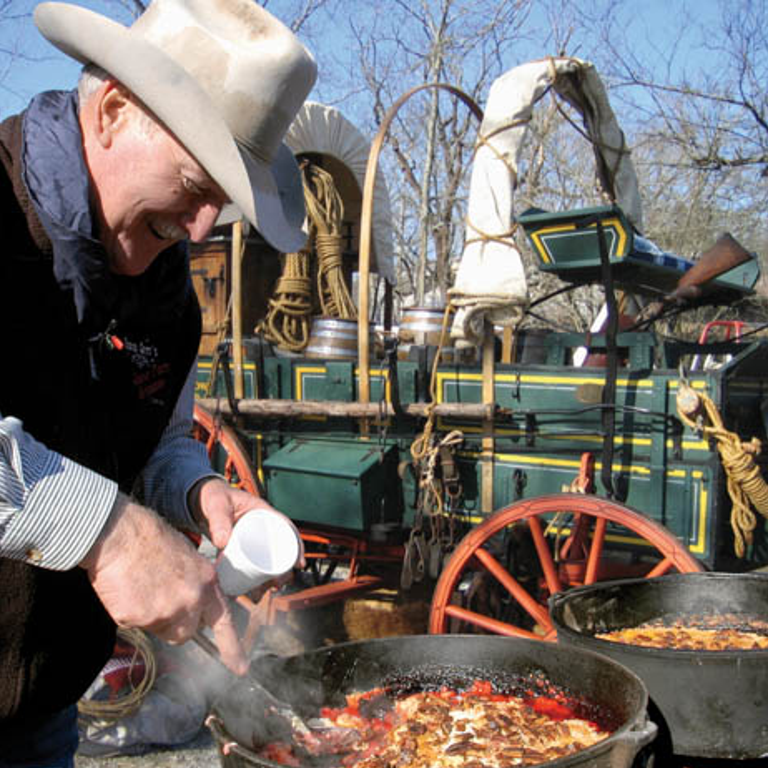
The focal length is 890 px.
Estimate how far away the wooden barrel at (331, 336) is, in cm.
562.1
